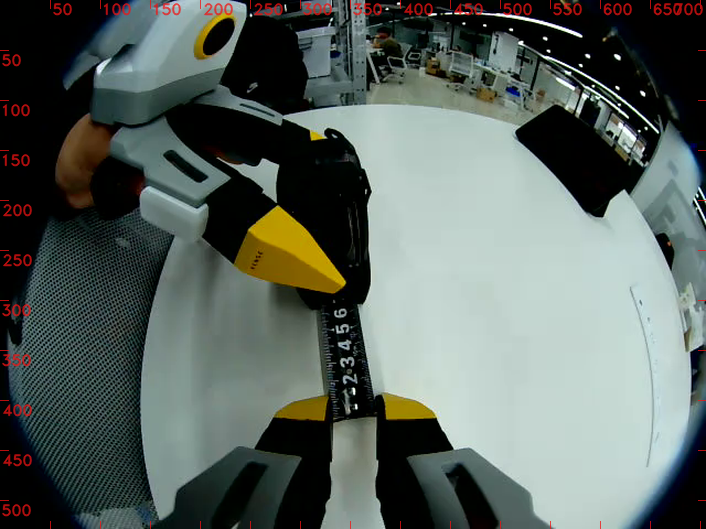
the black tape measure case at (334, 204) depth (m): 0.11
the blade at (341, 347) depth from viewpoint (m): 0.12
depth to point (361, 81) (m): 0.78
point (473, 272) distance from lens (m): 0.17
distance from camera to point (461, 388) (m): 0.13
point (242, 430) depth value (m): 0.12
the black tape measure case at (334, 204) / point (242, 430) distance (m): 0.15
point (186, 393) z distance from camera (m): 0.13
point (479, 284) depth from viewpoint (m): 0.16
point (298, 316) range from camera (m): 0.16
